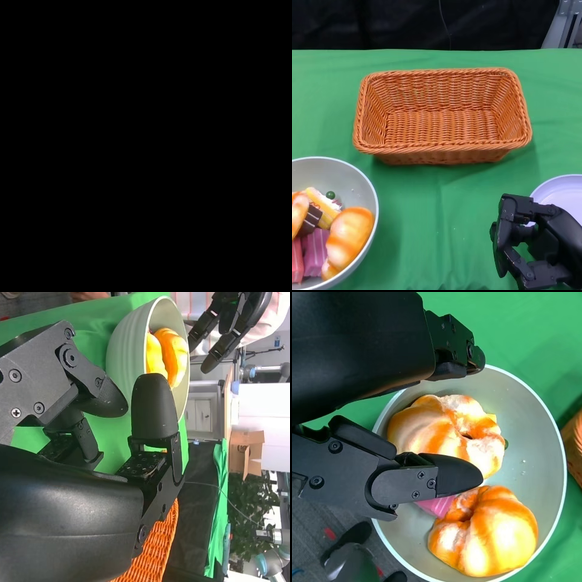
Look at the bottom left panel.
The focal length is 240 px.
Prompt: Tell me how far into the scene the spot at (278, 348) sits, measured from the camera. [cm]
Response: 408

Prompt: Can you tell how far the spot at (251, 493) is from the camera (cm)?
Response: 436

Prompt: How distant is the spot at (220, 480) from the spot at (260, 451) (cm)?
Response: 149

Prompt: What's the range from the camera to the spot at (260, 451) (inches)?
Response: 96

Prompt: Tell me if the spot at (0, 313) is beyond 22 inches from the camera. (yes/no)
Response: Yes

